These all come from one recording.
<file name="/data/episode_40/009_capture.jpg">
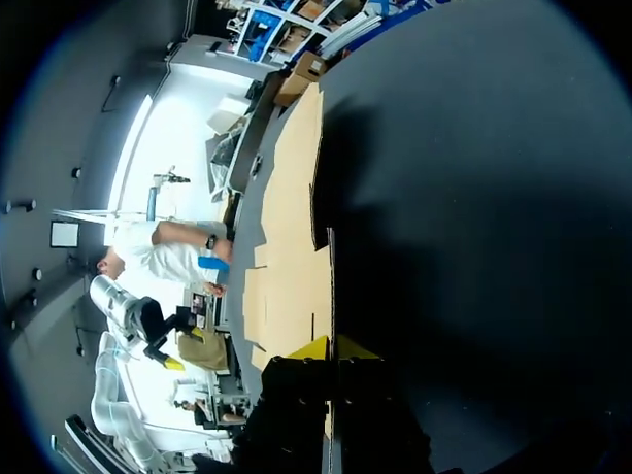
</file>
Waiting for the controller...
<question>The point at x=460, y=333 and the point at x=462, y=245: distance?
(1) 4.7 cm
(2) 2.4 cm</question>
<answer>(1) 4.7 cm</answer>
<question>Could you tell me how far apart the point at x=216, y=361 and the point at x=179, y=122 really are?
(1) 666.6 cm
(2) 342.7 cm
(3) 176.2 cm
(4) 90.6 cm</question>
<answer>(2) 342.7 cm</answer>
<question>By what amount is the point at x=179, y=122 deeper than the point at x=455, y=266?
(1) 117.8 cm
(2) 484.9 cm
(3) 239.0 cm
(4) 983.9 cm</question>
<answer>(3) 239.0 cm</answer>
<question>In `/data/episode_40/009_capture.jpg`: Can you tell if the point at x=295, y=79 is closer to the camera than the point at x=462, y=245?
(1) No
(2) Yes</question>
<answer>(1) No</answer>
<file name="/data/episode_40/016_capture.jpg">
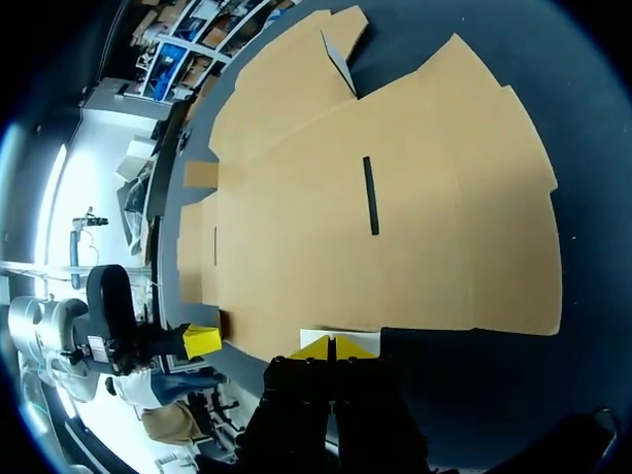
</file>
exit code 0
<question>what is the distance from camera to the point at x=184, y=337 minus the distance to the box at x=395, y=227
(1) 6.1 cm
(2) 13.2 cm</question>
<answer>(1) 6.1 cm</answer>
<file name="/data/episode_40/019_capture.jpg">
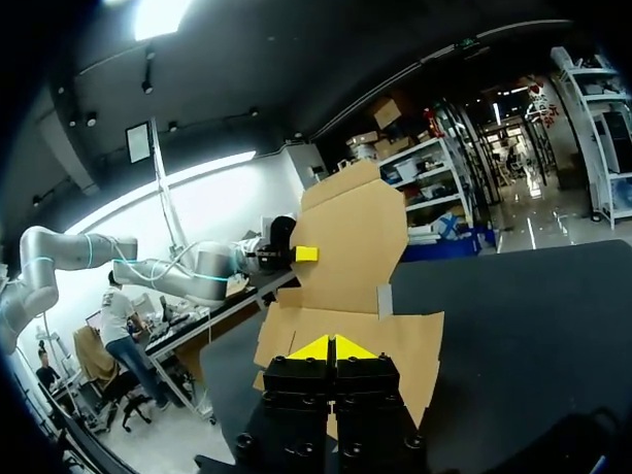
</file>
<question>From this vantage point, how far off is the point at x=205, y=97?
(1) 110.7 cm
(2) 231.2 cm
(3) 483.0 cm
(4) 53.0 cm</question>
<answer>(2) 231.2 cm</answer>
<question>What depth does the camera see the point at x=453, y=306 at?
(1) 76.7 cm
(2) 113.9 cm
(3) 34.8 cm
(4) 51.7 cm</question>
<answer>(3) 34.8 cm</answer>
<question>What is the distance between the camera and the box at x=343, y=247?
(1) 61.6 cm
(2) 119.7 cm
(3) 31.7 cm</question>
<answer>(3) 31.7 cm</answer>
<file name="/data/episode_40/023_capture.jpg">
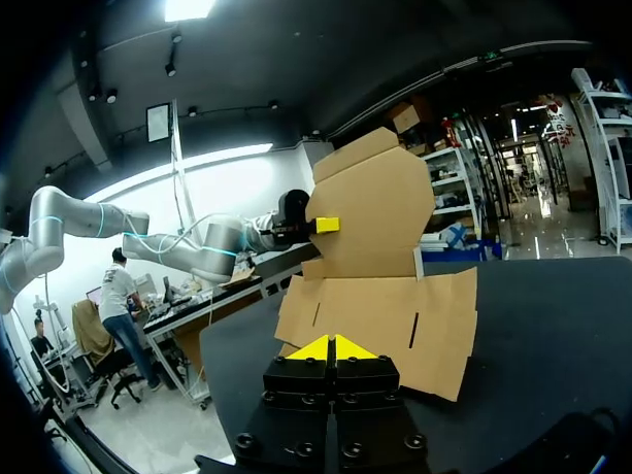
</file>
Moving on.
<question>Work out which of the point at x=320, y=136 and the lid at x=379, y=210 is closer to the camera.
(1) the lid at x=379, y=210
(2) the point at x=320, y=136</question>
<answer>(1) the lid at x=379, y=210</answer>
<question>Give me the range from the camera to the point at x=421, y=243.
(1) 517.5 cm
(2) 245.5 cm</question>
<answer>(2) 245.5 cm</answer>
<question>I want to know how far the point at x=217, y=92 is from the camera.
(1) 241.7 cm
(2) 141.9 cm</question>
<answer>(1) 241.7 cm</answer>
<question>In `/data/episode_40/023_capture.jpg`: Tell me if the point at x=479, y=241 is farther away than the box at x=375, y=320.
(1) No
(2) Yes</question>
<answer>(2) Yes</answer>
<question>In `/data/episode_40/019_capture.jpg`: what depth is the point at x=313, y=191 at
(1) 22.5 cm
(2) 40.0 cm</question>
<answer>(2) 40.0 cm</answer>
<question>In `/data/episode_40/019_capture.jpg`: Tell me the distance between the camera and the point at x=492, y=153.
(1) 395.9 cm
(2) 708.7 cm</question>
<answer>(1) 395.9 cm</answer>
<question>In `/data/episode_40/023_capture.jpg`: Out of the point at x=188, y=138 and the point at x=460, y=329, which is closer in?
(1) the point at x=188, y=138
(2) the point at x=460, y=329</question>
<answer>(2) the point at x=460, y=329</answer>
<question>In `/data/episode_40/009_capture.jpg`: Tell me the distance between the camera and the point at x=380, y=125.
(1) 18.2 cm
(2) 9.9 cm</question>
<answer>(1) 18.2 cm</answer>
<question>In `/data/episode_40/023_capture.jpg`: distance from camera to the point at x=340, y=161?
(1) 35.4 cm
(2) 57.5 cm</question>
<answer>(1) 35.4 cm</answer>
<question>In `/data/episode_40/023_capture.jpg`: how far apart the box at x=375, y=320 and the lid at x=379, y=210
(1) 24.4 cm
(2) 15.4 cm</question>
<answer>(2) 15.4 cm</answer>
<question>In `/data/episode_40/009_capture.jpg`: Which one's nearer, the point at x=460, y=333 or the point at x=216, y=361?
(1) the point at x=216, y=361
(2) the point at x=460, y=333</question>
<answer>(2) the point at x=460, y=333</answer>
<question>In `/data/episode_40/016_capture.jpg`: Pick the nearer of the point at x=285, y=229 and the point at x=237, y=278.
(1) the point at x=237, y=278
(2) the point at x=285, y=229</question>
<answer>(2) the point at x=285, y=229</answer>
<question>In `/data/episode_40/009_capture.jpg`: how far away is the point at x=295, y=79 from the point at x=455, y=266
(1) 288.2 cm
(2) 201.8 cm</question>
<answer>(2) 201.8 cm</answer>
